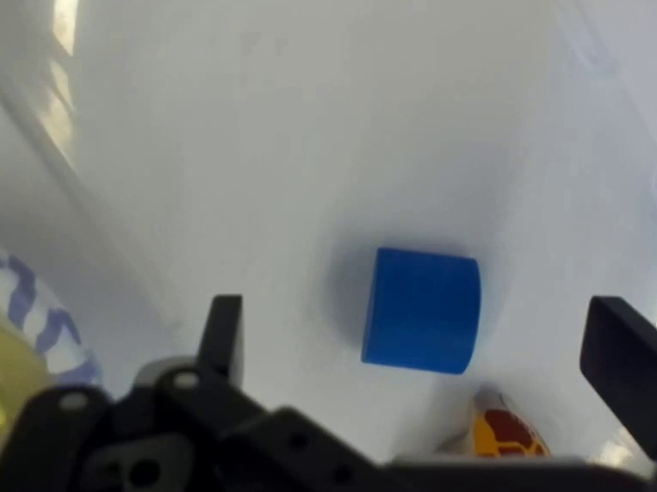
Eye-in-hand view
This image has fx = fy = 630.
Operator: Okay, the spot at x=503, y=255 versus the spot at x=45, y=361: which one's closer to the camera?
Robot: The spot at x=45, y=361
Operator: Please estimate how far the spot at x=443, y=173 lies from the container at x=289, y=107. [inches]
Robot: 1.9in
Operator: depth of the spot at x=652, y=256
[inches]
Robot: 7.6in
